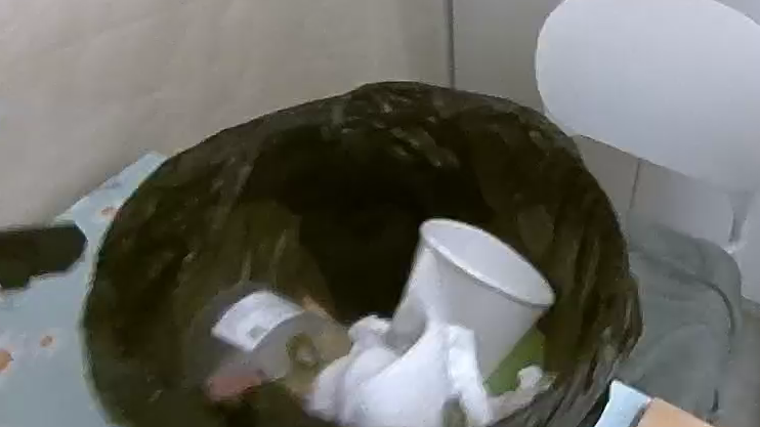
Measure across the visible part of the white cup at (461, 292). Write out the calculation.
Real size ≈ 7.6 cm
Opposite edges: (412, 269), (531, 326)
Size in the image = √((531 - 412)² + (326 - 269)²) = 132 px
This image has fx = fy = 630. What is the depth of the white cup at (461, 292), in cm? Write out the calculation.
Depth = focal length · real size / size in the image = 630 · 7.6 / 132 = 36.3 cm
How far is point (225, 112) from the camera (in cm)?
78.7
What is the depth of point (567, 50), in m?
0.884
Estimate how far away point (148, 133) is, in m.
0.700
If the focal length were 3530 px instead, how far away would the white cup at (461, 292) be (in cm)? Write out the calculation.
Depth = focal length · real size / size in the image = 3530 · 7.6 / 132 = 203.2 cm
